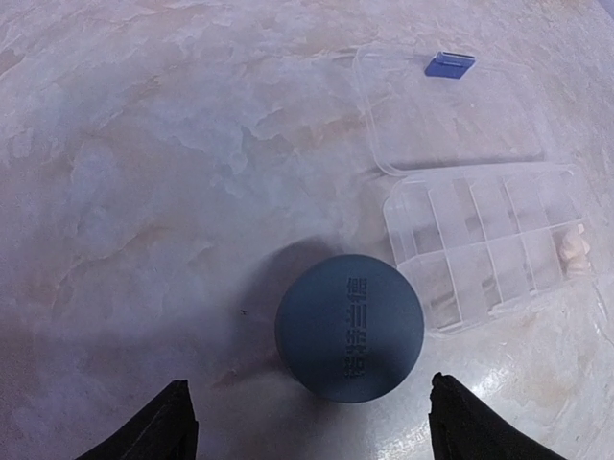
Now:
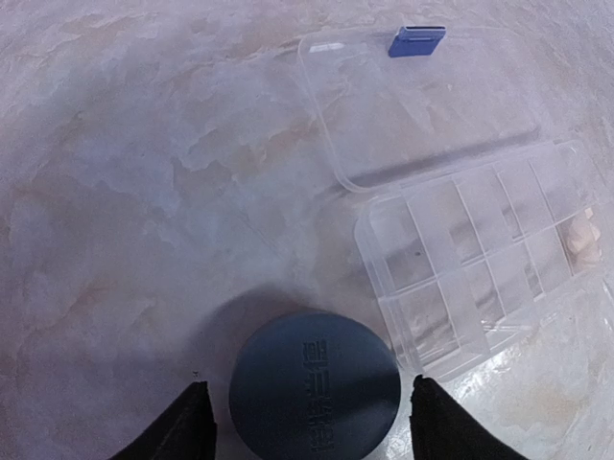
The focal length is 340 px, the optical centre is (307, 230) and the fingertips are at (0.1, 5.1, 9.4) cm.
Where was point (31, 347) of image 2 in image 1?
[77, 277]
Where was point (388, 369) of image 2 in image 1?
[415, 312]
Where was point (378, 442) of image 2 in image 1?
[401, 380]
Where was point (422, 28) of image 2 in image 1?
[455, 55]
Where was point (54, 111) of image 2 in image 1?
[129, 71]
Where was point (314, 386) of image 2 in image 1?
[353, 316]
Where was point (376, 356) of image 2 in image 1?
[406, 300]
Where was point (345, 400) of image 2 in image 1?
[378, 334]
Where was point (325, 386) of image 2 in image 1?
[363, 318]
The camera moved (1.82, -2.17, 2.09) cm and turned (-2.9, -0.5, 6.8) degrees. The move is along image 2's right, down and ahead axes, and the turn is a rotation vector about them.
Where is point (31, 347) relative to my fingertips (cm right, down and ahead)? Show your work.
Same point in image 1: (77, 277)
Lens distortion: too large to triangulate
Estimated depth ≈ 9.6 cm
Right of the camera ≈ -10.8 cm
Down from the camera ≈ 4.5 cm
Offset = (right, down, depth) − fingertips = (-10.8, 4.5, 9.6) − (0.1, 5.1, 9.4) = (-10.9, -0.6, 0.2) cm
Is that point where the fingertips would close? no
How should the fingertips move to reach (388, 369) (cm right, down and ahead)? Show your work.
Same point in image 1: (415, 312)
Lens distortion: noticeable, but triangulation still works here
With the camera's turn undone = (415, 312) rotated by (2.9, 0.5, -6.8) degrees = (425, 281)
Shift in y = 281 − 369 = -88 px
Pixels from centre = 281 − 230 = 51 px
Depth = (focal length × move down − pixels from centre × move ahead) / shift = (340 × (-2.17) − 51 × 2.09) / (-88) = (-737.8 − 106.59) / (-88) = -844.39 / (-88) = 9.6 cm
Right of the camera ≈ 2.5 cm
Down from the camera ≈ 4.2 cm
Offset = (right, down, depth) − fingertips = (2.5, 4.2, 9.6) − (0.1, 5.1, 9.4) = (2.4, -0.9, 0.2) cm
Is that point where the fingertips would close? maybe
